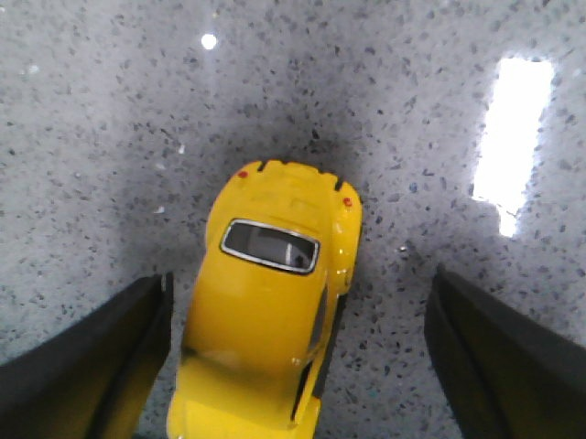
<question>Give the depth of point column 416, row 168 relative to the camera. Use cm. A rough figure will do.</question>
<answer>14 cm</answer>
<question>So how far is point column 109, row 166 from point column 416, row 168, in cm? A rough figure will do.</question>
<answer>11 cm</answer>
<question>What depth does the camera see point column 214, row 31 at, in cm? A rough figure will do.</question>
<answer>15 cm</answer>
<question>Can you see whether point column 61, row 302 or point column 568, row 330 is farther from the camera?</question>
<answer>Point column 61, row 302</answer>
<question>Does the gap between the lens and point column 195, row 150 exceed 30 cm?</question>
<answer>No</answer>
